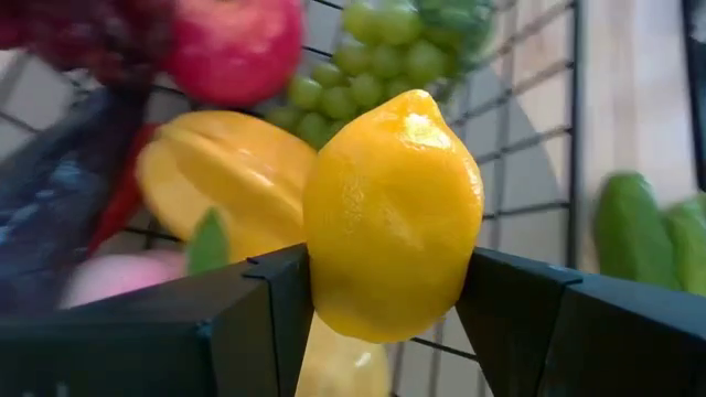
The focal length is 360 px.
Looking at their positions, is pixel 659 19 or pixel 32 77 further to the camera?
pixel 659 19

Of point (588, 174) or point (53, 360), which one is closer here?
point (53, 360)

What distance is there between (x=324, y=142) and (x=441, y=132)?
11.5 centimetres

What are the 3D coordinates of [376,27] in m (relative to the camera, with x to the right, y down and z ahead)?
(0.010, -0.084, 0.171)

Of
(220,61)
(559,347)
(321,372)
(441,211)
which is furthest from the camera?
(220,61)

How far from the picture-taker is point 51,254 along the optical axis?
0.384 feet

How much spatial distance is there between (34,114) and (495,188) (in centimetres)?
29.0

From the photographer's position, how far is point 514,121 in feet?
0.923

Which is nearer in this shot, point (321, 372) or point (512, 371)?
point (512, 371)

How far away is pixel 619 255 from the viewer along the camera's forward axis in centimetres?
24.8

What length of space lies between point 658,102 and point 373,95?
31.6 cm

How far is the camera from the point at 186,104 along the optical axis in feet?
0.707

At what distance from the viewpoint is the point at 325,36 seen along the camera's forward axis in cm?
25.2

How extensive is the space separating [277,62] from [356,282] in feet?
0.425

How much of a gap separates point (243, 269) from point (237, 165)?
0.089 meters

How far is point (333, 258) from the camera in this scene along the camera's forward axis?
3.62 inches

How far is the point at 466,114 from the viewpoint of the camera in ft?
0.883

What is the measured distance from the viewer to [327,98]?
0.196 metres

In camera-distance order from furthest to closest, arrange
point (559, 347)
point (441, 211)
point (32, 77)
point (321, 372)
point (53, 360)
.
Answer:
point (32, 77) > point (321, 372) > point (441, 211) > point (559, 347) > point (53, 360)

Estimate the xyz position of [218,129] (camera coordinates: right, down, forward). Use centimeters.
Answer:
(-6.1, -3.2, 15.8)

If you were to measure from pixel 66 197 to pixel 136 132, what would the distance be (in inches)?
1.88

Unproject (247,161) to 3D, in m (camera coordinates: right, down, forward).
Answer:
(-0.046, -0.017, 0.152)

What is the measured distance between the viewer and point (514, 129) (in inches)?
10.98
